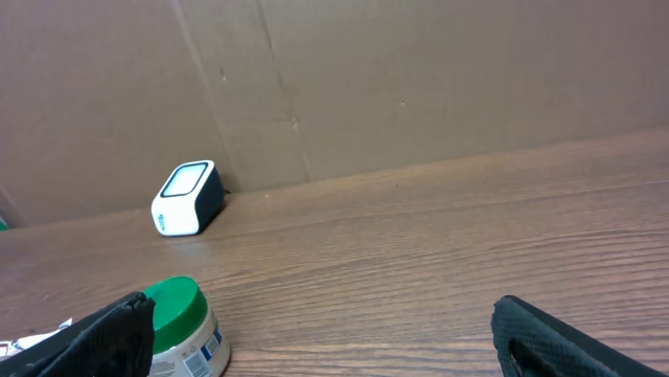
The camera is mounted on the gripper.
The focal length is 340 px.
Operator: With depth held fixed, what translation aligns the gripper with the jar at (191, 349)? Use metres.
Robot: Left 0.115 meters, down 0.164 meters
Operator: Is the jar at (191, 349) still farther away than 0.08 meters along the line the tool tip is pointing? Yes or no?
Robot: Yes
